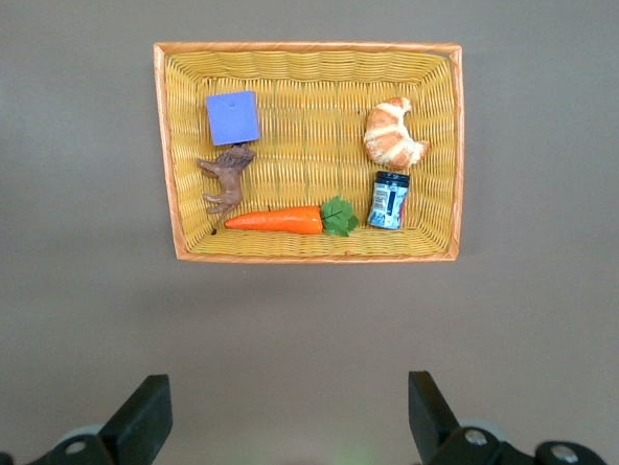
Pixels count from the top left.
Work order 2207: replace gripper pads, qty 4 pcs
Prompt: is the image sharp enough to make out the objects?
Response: Yes, reasonably sharp

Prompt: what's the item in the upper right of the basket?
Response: A croissant

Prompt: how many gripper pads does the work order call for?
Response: The work order calls for 4 pcs.

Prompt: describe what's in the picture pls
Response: A wicker basket on a gray surface holds a blue block, a brown toy animal, a carrot, a croissant and a small jar with a dark lid, with two dark gripper fingers at the bottom edge.

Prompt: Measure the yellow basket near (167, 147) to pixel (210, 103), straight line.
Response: I'd say 8 cm.

